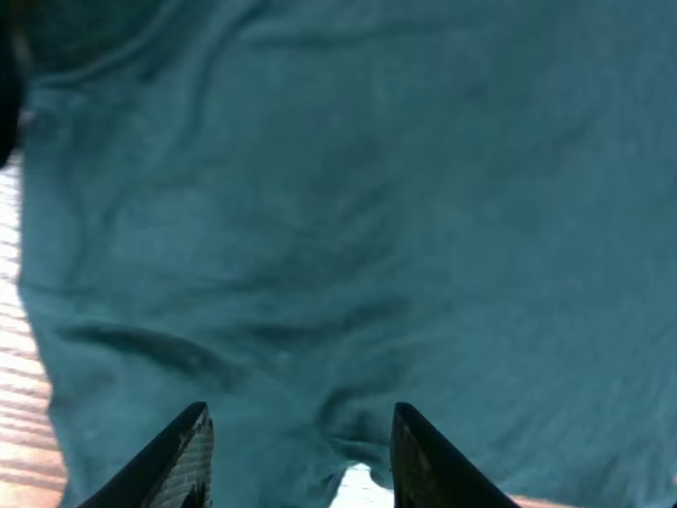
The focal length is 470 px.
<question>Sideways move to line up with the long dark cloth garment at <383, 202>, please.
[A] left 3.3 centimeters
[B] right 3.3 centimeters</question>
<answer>[B]</answer>
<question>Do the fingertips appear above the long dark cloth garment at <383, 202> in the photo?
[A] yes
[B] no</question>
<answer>[B]</answer>
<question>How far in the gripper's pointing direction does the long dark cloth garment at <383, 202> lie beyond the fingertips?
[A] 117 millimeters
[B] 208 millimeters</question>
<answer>[A]</answer>
